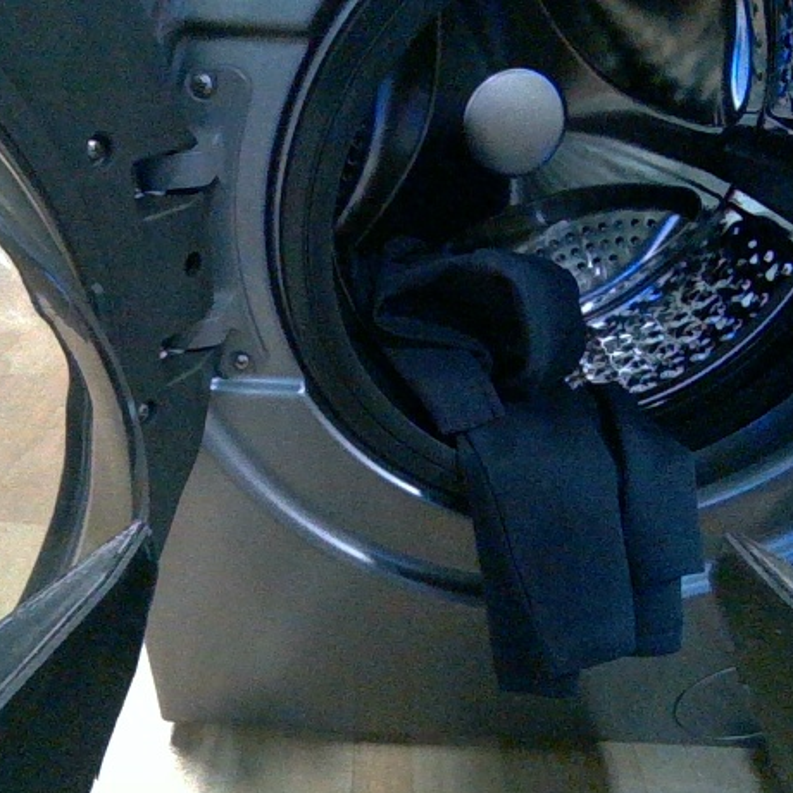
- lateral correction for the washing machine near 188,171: 8.9 centimeters to the left
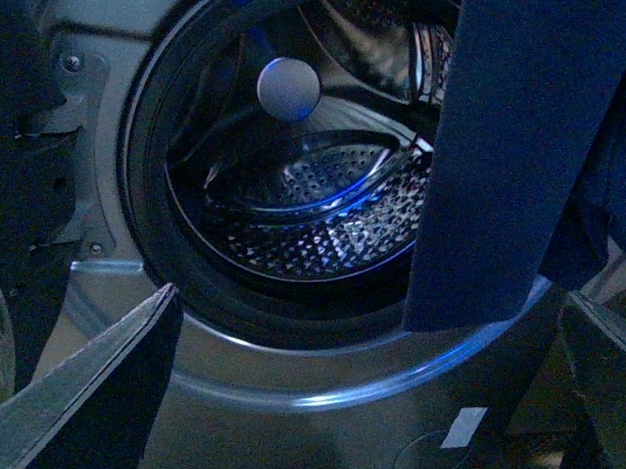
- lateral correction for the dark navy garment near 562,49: 10.8 centimeters to the right
